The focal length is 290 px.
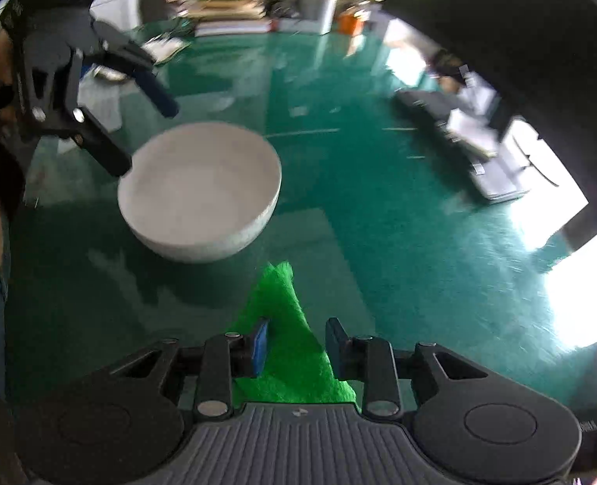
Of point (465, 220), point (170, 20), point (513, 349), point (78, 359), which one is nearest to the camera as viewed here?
point (78, 359)

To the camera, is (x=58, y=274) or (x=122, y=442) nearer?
(x=122, y=442)

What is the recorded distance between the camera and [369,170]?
30.8 centimetres

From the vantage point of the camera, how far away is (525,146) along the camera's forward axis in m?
0.41

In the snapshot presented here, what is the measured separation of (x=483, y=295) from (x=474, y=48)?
348mm

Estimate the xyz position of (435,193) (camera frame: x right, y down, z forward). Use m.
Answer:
(0.164, -0.059, 0.318)

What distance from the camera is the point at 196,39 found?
41.0 cm

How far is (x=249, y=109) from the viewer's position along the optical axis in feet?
1.05

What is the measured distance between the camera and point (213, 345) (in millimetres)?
84

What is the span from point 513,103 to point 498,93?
0.087 ft

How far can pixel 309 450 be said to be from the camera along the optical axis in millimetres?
43

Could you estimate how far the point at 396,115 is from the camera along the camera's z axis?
0.38m

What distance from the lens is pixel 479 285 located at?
26.7cm

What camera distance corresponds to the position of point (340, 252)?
0.25 m

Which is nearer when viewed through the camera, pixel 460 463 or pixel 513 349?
pixel 460 463

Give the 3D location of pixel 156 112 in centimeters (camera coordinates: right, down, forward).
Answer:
(-16.6, -15.5, 29.1)

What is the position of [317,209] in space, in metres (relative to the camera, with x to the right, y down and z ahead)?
(0.017, -0.030, 0.265)

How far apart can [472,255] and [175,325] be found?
0.30 meters

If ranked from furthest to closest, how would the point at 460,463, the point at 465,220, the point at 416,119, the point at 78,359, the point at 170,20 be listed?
the point at 170,20
the point at 416,119
the point at 465,220
the point at 78,359
the point at 460,463

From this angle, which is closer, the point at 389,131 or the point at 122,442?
the point at 122,442

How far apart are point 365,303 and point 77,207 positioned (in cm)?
27.2

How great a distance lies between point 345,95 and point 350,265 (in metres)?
0.27

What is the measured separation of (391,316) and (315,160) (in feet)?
0.57
